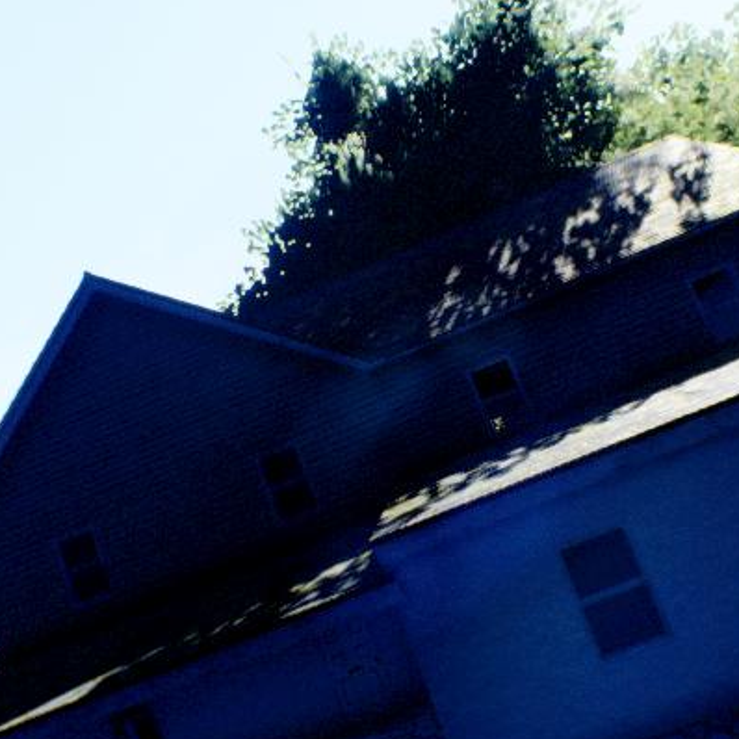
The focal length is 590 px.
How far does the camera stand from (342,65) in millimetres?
29525

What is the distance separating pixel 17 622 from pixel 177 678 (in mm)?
8276

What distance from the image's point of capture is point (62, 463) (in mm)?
14278

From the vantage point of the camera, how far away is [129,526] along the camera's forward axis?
13.6 m

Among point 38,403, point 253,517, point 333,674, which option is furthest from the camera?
point 38,403

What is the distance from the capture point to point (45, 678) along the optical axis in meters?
9.83

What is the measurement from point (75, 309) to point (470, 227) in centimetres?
1084

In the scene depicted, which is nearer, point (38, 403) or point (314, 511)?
point (314, 511)

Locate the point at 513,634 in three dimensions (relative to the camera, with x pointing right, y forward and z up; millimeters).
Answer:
(1800, 6934, -3307)

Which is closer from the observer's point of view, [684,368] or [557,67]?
[684,368]

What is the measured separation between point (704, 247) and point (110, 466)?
1389cm

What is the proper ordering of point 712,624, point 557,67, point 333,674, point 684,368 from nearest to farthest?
point 712,624, point 684,368, point 333,674, point 557,67

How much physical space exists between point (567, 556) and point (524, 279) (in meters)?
7.65

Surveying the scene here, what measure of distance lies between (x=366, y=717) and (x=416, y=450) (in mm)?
5700

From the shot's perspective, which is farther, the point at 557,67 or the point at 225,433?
the point at 557,67

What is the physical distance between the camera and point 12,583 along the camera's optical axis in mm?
13954

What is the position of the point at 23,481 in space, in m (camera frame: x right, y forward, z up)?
(-7.83, 14.39, -2.66)

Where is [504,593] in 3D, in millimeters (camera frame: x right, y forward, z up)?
(1699, 7056, -2819)

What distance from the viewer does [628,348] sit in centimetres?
1213

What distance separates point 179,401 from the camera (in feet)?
45.9

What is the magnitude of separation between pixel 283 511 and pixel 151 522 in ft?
9.58

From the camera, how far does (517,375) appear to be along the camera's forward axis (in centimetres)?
1249

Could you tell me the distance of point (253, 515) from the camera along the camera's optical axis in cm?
1310
